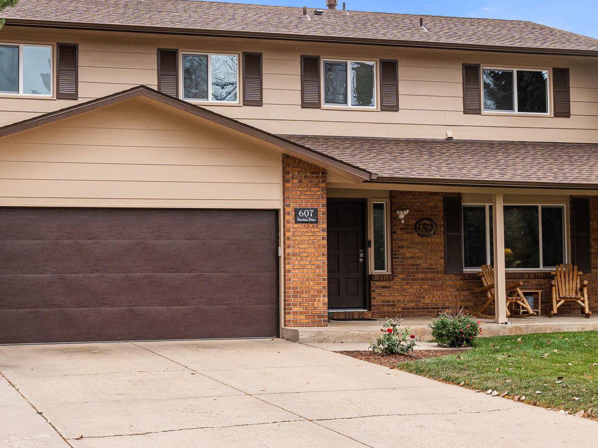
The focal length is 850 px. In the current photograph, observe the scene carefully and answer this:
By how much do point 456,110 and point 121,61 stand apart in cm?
676

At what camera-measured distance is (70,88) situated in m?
15.5

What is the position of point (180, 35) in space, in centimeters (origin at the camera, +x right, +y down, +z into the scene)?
(-221, -352, 1591)

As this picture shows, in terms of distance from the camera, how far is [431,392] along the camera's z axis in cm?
929

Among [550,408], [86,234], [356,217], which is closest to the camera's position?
[550,408]

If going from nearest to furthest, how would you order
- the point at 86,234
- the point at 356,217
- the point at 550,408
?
the point at 550,408, the point at 86,234, the point at 356,217

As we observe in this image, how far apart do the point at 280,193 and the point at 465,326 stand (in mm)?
3874

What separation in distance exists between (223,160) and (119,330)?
3284mm

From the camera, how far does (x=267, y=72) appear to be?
1651cm

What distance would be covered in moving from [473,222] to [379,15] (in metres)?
5.39

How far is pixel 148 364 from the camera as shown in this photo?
1121 centimetres

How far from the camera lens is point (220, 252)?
14317 millimetres

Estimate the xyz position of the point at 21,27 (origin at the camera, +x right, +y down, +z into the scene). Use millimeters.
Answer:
(-4920, -3489, 15135)

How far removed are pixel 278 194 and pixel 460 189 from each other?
331 cm

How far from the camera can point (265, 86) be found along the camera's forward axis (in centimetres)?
1649

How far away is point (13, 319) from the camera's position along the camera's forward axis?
13.3m

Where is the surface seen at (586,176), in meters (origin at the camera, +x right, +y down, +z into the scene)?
(5.32, -0.87, 15.71)

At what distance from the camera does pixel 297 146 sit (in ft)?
45.8

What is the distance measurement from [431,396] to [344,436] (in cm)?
222

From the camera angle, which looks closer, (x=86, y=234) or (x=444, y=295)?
(x=86, y=234)

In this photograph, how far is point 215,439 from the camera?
6906 millimetres

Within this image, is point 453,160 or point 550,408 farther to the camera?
point 453,160

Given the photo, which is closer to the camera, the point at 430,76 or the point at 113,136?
the point at 113,136
